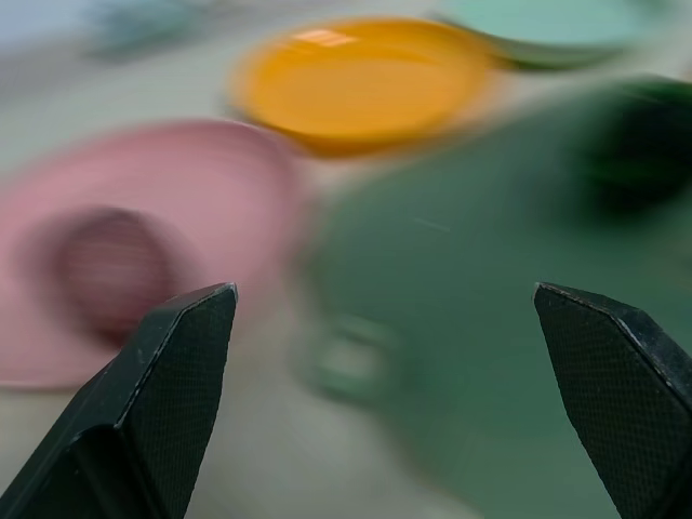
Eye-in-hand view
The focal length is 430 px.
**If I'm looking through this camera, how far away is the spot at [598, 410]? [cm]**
7.6cm.

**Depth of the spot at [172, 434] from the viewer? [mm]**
66mm.

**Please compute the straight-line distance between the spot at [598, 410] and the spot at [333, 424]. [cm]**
10.5cm.

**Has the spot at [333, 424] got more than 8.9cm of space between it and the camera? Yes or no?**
Yes.

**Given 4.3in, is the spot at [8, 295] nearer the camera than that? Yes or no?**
No.

